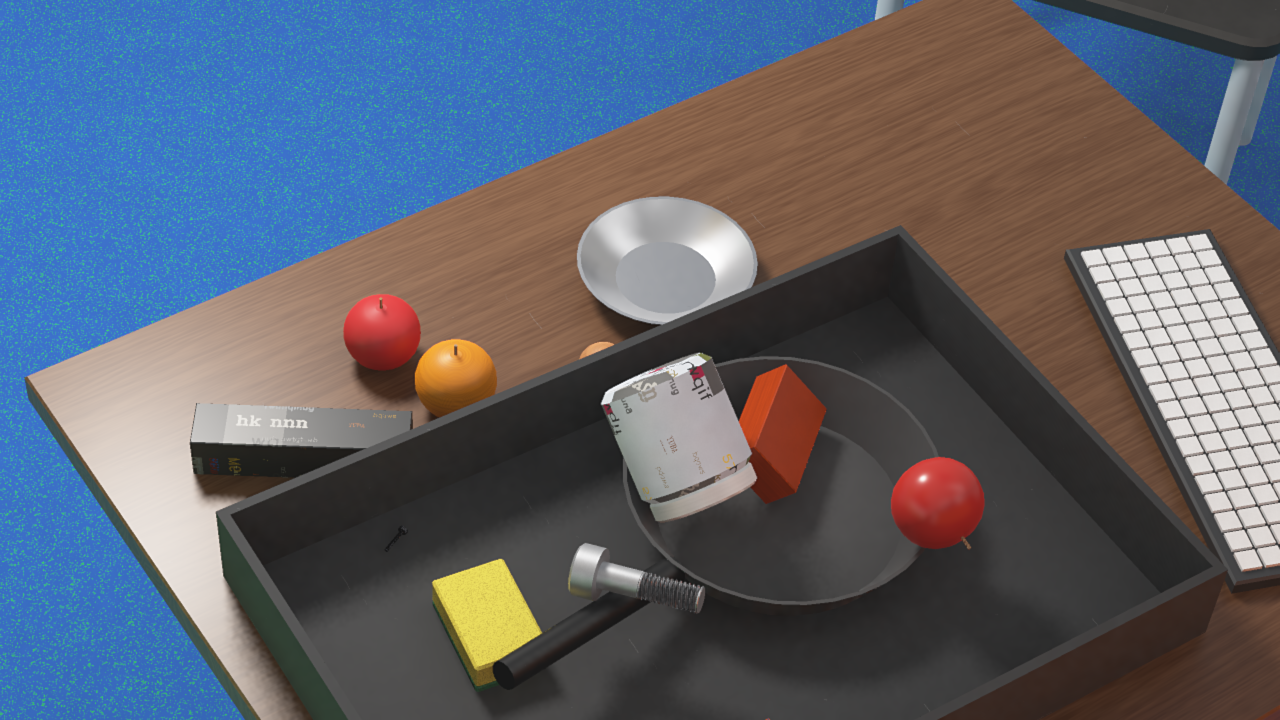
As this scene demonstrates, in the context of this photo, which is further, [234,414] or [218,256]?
[218,256]

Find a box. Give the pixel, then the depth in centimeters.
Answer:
(284, 437), 188.4 centimeters

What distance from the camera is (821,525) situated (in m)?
1.891

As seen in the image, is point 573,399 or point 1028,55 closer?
point 573,399

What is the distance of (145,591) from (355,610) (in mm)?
814

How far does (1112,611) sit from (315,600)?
584mm

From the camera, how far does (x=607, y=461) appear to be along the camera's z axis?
192.9 cm

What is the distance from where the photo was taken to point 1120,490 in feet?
6.118

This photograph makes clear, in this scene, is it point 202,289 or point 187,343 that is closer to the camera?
point 187,343

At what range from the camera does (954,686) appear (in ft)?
5.912

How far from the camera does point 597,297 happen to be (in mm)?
2015

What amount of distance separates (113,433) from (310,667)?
32.0 cm

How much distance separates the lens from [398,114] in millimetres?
3083

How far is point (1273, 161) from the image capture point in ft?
10.184

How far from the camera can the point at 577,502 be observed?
190.0cm

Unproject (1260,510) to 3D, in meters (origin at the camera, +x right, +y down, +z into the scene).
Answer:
(0.471, 0.114, 1.913)

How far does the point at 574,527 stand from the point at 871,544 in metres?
0.222

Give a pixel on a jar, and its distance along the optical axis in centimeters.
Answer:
(680,437), 179.6 centimeters

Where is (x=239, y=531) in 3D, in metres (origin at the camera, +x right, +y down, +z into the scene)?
(-0.282, 0.121, 1.774)
